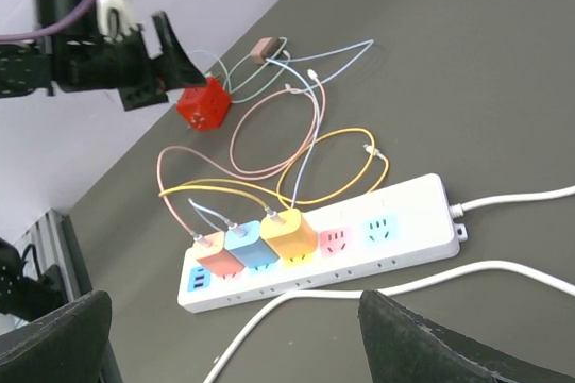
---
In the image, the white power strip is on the right.
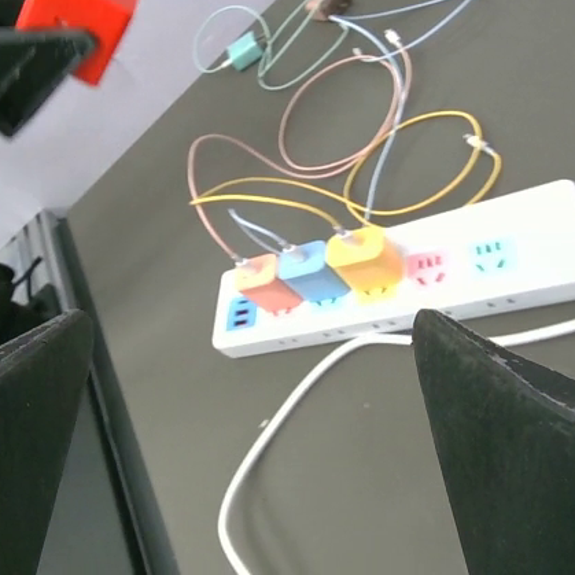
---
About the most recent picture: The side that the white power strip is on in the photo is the right.
